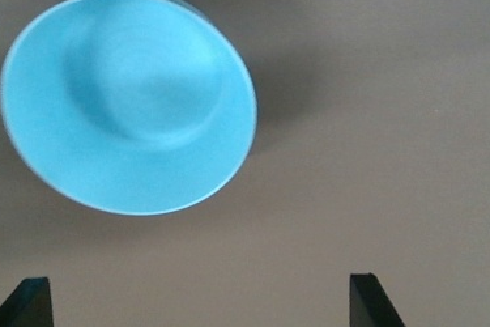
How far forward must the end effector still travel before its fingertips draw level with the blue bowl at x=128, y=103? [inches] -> around 5.3 in
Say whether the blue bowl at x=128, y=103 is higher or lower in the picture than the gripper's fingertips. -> higher
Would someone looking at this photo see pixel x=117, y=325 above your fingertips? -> no
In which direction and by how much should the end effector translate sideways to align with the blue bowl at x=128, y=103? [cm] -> 4.9 cm left
